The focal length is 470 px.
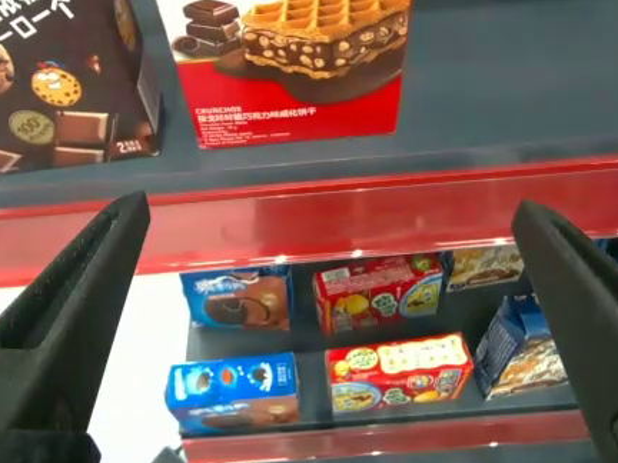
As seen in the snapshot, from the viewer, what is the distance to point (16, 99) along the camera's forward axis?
0.19 meters

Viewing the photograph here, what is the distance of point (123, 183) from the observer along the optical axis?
211 millimetres

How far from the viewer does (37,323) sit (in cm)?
8.3

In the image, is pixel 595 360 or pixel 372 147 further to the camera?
pixel 372 147

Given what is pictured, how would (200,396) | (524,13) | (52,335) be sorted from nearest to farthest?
1. (52,335)
2. (524,13)
3. (200,396)

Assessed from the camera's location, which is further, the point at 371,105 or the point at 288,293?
the point at 288,293

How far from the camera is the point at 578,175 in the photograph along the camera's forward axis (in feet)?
0.69

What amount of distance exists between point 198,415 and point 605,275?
0.44 meters

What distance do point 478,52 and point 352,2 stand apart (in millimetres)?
117

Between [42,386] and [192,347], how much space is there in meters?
0.52

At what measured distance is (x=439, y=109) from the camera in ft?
0.75

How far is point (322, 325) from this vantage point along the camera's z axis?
22.29 inches

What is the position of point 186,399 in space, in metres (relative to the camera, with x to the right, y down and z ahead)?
(-0.121, 0.166, 0.452)

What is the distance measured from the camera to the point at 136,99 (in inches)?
7.77

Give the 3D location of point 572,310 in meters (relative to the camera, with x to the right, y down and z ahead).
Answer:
(0.056, 0.017, 0.100)

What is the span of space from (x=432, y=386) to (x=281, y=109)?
0.38 m

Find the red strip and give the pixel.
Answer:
(409, 203)

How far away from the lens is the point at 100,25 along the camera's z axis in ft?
0.56
